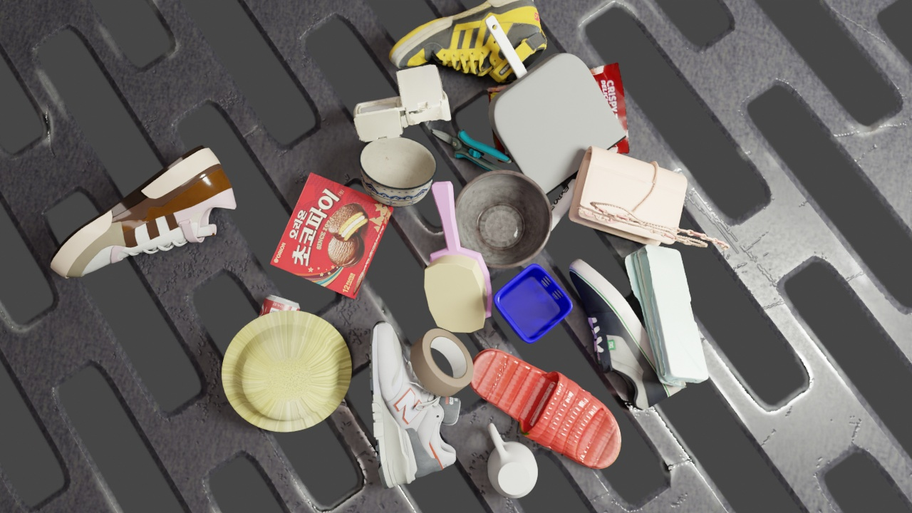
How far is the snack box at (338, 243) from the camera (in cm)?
100.2
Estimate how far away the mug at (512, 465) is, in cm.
92.1
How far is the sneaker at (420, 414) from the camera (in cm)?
94.7
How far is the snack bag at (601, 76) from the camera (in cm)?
99.4
